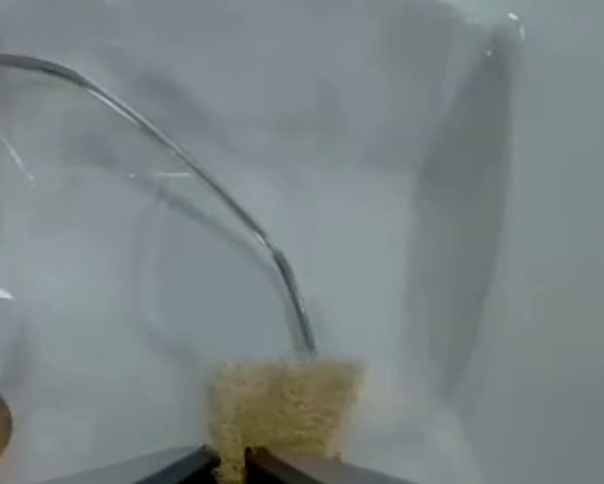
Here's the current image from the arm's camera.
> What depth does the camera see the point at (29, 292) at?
Approx. 12.8 centimetres
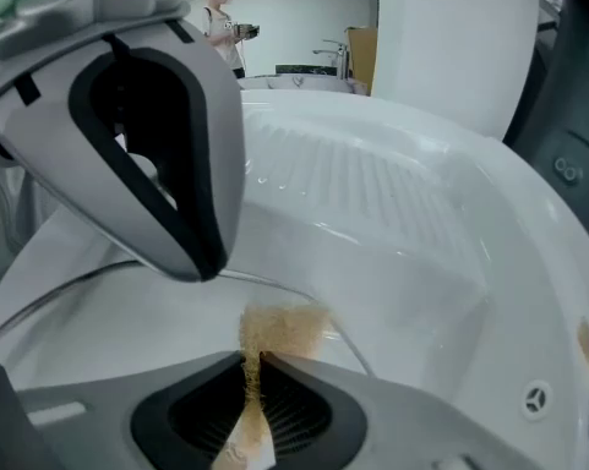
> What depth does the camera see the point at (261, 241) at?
Approx. 15.4 centimetres
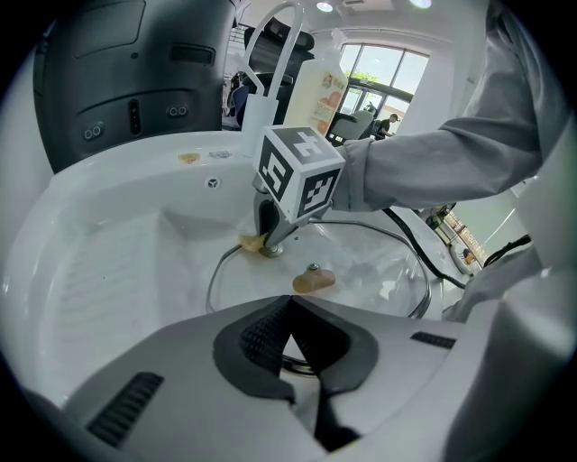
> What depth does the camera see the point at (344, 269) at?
Approx. 27.5 centimetres
